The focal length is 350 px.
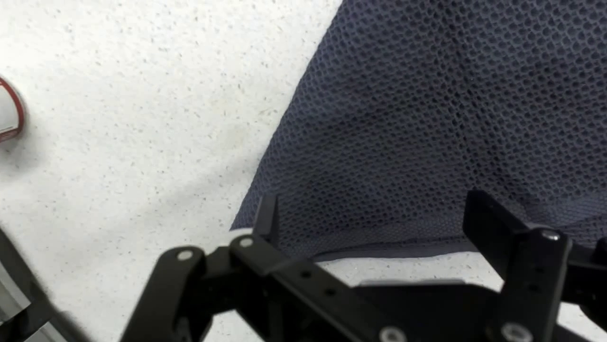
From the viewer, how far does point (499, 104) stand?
0.685 feet

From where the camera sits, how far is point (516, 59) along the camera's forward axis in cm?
19.7

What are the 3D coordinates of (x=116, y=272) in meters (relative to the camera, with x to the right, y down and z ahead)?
(-0.183, 0.101, 0.332)

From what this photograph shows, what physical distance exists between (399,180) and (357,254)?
0.074 meters

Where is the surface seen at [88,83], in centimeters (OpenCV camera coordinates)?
(-16.3, -6.2, 25.9)

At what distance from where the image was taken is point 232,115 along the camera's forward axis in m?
0.249

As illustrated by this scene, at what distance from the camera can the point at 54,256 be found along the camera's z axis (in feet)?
1.109

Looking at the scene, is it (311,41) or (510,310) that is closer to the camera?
(510,310)

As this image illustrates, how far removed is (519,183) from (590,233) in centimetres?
6.4

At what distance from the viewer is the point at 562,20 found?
0.616 feet

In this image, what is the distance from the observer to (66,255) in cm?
33.4

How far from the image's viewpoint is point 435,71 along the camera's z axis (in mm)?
206

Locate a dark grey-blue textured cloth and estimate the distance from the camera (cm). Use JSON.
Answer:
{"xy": [402, 118], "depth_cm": 21.7}

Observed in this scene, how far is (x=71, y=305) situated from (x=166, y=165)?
0.715 feet

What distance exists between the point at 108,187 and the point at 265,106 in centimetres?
16.0

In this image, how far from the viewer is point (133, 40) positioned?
239 mm

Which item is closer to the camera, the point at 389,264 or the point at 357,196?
the point at 357,196
